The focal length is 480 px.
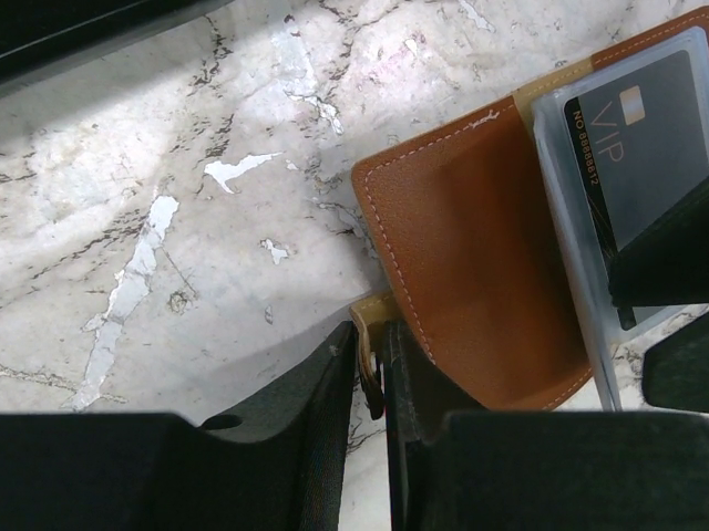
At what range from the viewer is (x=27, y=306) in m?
0.13

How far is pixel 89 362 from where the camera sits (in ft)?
0.45

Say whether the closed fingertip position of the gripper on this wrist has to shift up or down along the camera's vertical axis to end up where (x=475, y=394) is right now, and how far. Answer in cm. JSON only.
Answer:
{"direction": "down", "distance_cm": 2.2}

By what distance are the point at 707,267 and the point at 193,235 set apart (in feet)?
0.46

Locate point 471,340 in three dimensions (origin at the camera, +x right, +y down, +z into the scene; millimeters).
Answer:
(38, 24, 153)

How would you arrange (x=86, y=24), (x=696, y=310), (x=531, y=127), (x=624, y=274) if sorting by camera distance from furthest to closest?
(x=696, y=310)
(x=531, y=127)
(x=624, y=274)
(x=86, y=24)

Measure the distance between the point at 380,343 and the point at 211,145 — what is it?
7.5 cm

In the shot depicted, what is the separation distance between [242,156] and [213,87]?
19 mm

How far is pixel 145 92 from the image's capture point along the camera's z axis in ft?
0.42

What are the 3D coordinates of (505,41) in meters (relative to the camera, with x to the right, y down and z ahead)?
(0.049, -0.072, 0.152)

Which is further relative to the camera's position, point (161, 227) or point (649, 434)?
point (161, 227)

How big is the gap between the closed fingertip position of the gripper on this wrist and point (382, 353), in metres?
0.008

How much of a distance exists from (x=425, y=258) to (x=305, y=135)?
0.05m

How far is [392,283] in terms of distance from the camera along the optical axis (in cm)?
14.3

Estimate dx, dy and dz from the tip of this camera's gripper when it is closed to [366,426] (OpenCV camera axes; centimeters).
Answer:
(-0.1, 3.4, 1.2)

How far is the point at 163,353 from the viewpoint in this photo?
0.460 feet

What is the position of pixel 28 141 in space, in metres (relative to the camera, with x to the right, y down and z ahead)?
(-0.080, -0.031, 0.124)

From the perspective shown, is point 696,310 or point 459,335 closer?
point 459,335

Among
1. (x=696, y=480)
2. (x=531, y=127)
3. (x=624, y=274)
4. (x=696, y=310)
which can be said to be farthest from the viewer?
(x=696, y=310)

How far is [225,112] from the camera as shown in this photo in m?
0.14

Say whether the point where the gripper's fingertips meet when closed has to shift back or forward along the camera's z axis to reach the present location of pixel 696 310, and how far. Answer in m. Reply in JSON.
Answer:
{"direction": "forward", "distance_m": 0.042}

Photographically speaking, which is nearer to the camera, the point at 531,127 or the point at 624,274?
the point at 624,274

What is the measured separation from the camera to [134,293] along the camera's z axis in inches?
5.35

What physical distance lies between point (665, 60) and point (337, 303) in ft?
0.46

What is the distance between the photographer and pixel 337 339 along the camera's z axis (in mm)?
125

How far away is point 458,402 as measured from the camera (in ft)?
0.27

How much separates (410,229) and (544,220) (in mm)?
49
